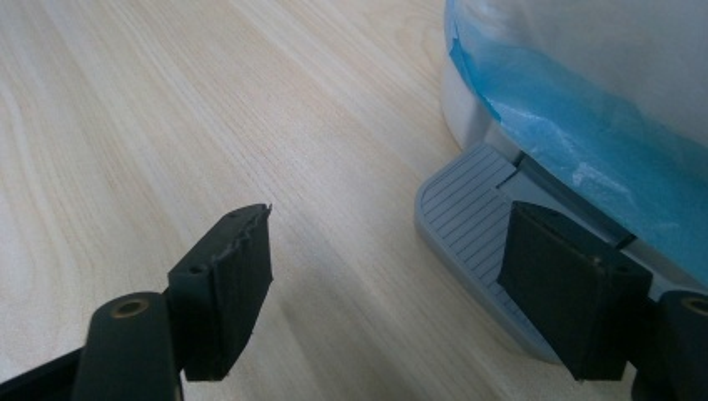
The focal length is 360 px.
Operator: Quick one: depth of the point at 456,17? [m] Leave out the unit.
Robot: 0.105
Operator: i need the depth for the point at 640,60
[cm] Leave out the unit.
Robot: 6.7
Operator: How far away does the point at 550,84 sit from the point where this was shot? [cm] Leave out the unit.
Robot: 8.9
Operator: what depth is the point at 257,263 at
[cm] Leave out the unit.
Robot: 8.4
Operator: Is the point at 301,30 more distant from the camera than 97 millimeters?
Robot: Yep.
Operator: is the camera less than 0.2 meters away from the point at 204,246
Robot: Yep.
